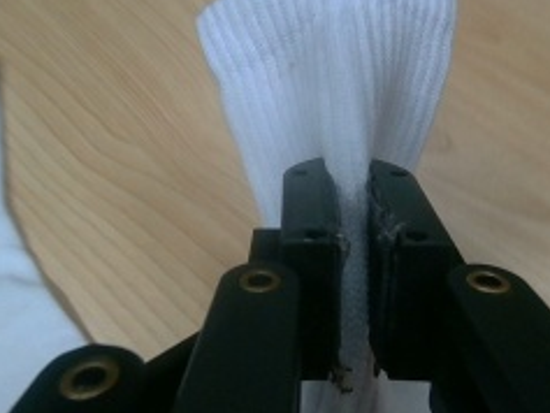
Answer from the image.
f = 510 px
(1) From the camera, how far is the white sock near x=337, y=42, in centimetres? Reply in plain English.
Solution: Seen from the camera, the white sock near x=337, y=42 lies at a depth of 10.3 centimetres.
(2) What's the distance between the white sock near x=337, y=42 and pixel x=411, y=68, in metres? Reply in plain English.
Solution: Measured point to point, the white sock near x=337, y=42 and pixel x=411, y=68 are 0.021 metres apart.
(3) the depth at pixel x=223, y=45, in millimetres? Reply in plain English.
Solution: Relative to the camera, pixel x=223, y=45 sits at a depth of 126 millimetres.
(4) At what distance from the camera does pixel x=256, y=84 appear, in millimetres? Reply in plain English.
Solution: Pixel x=256, y=84 has a depth from the camera of 123 millimetres.
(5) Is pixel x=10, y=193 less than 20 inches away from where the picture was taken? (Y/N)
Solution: Y
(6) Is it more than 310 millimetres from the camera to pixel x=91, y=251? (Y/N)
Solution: N
